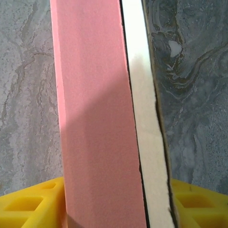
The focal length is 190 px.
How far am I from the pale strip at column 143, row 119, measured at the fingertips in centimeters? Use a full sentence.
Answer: The pale strip at column 143, row 119 sits 4.8 centimeters from the gripper's fingertips.
